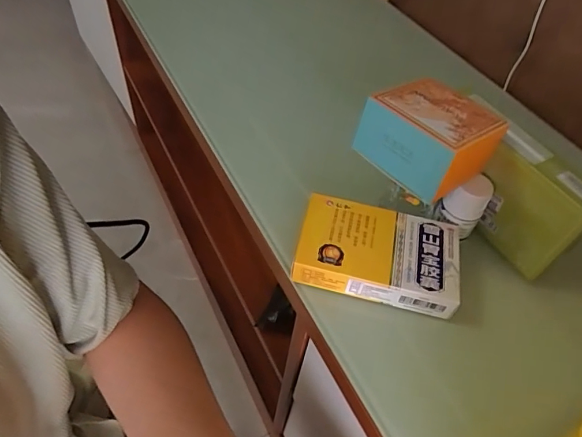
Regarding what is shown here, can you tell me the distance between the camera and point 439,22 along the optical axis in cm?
75.5

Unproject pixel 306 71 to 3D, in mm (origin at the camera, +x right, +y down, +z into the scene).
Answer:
(50, -458, 1360)

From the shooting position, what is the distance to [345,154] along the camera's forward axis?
157.0cm

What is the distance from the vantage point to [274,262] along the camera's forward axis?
1.340ft

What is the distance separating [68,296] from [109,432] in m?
0.212

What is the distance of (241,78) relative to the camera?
5.149 ft

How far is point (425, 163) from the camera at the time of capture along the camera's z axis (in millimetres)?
329

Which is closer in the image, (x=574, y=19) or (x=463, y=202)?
(x=463, y=202)

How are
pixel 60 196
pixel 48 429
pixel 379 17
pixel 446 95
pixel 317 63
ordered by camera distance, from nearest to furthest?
pixel 60 196 → pixel 48 429 → pixel 446 95 → pixel 379 17 → pixel 317 63

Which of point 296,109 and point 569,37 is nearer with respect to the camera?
point 569,37

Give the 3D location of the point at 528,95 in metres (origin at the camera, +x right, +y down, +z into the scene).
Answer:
(0.309, -0.160, 0.567)

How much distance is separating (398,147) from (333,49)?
89.2 centimetres

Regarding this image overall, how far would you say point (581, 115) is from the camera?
1.710 feet

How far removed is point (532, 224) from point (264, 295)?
39.3 centimetres

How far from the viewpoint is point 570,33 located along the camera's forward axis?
49.3 cm

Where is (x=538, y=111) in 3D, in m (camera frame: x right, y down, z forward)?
(0.324, -0.139, 0.570)

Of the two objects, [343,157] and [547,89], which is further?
[343,157]

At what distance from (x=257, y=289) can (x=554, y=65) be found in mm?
491

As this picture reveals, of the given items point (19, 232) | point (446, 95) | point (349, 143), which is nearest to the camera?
point (19, 232)

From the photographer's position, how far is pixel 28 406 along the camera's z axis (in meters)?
0.274

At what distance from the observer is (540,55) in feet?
1.738

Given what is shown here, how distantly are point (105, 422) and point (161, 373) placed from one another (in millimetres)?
162

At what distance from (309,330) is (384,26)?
693mm
